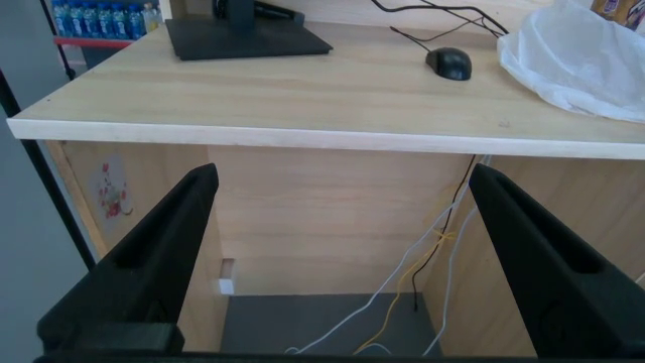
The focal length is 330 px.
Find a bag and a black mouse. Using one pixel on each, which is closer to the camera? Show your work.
Bag: at (578, 61), depth ≈ 40.0 cm
Black mouse: at (449, 64), depth ≈ 47.9 cm
Compare the depths: 40.0 < 47.9
Closer to the camera: bag
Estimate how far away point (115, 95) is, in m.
0.340
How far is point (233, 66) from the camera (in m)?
0.444
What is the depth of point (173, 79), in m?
0.388
